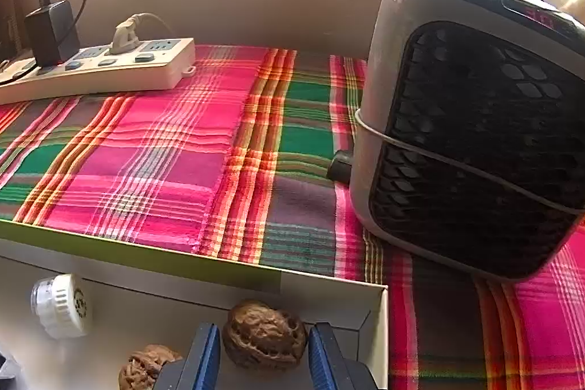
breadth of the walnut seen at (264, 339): 28 mm
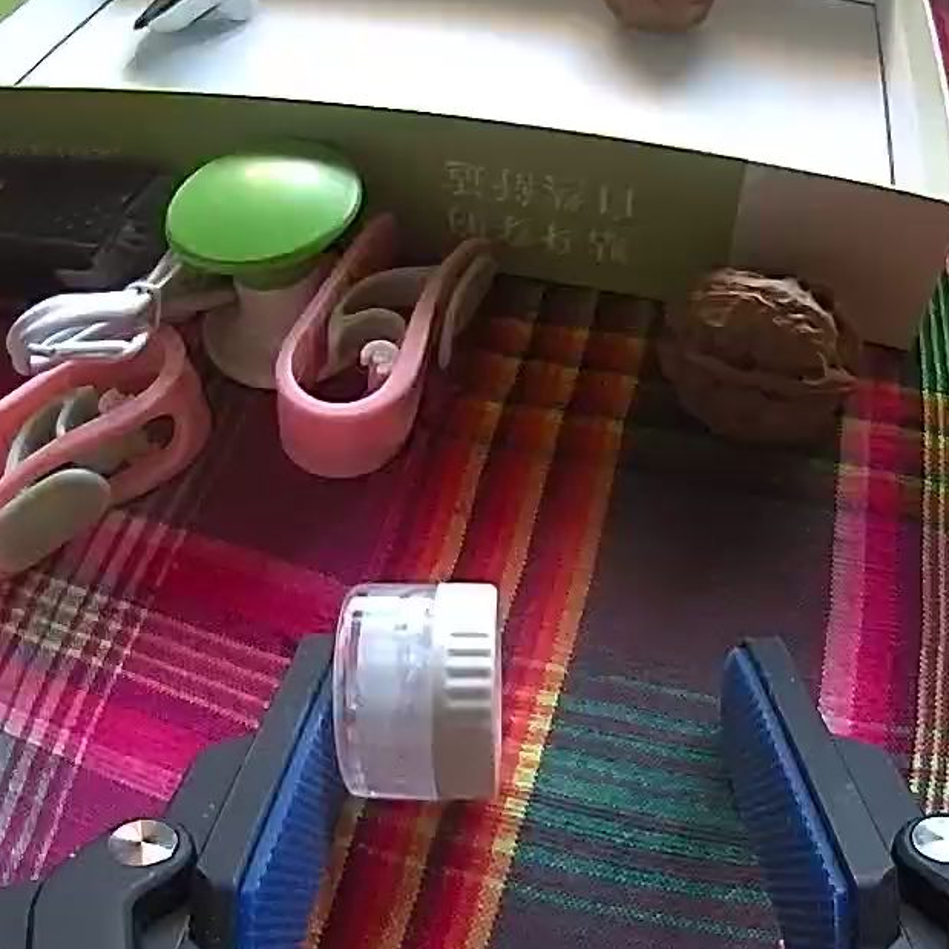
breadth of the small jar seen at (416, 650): 18 mm
